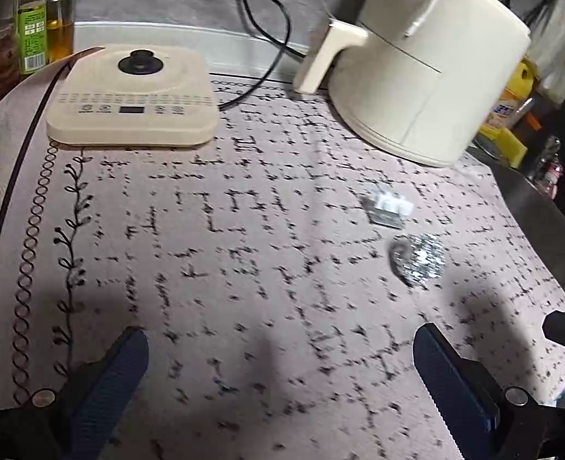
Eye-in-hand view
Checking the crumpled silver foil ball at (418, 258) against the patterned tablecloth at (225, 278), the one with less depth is the patterned tablecloth.
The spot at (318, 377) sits 20 centimeters from the camera.
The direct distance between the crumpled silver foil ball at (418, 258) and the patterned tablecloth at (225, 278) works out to 18 centimeters.
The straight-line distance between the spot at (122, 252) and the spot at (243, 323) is 10 centimeters.
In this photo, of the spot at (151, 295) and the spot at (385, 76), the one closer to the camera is the spot at (151, 295).
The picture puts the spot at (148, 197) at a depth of 25 centimeters.
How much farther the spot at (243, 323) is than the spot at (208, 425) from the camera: 5 centimeters.
